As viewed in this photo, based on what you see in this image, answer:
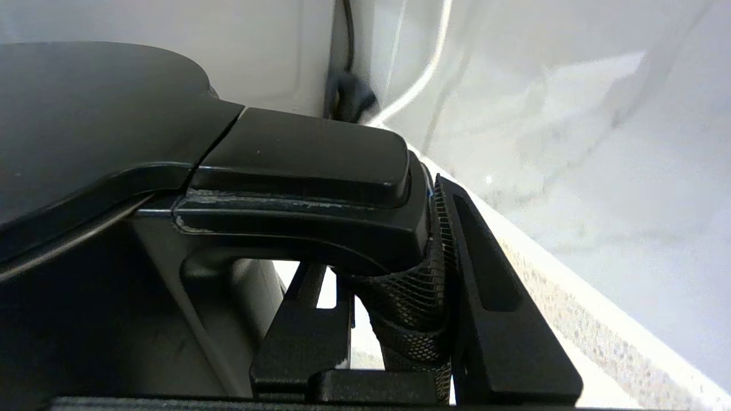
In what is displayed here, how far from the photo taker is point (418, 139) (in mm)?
409

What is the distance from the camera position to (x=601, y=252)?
29.3 centimetres

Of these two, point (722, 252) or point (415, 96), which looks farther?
point (415, 96)

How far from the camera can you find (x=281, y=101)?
42.8 centimetres

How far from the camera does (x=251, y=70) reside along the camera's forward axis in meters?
0.38

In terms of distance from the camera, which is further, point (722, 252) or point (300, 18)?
point (300, 18)

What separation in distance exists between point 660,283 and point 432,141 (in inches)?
9.21

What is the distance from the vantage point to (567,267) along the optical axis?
319 mm

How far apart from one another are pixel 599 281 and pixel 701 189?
10.4cm

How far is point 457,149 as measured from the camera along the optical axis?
0.37m

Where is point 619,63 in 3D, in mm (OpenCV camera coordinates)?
(171, -99, 241)

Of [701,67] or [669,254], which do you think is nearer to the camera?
[701,67]

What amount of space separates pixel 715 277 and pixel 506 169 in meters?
0.17

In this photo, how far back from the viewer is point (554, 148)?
0.972ft

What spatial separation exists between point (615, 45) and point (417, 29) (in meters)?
0.18

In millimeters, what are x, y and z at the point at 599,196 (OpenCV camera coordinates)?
(183, -10, 281)

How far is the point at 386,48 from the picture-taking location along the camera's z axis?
404 mm
